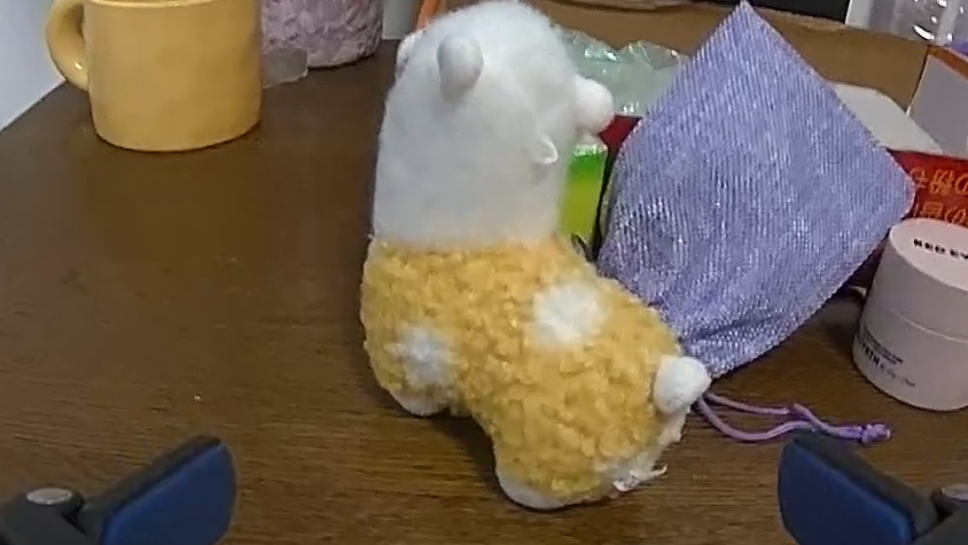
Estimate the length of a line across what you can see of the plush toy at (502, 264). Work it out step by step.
Real size ≈ 12.9 cm
Opposite edges: (419, 31), (586, 500)
Size in the image = √((586 − 419)² + (500 − 31)²) = 498 px
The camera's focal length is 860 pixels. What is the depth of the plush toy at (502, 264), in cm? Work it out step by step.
Depth = focal length × real size ÷ size in the image = 860 × 12.9 ÷ 498 = 22.3 cm
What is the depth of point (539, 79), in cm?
21.3
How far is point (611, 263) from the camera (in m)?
0.275
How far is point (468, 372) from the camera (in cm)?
22.4
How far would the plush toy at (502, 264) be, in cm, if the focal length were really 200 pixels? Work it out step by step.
Depth = focal length × real size ÷ size in the image = 200 × 12.9 ÷ 498 = 5.2 cm
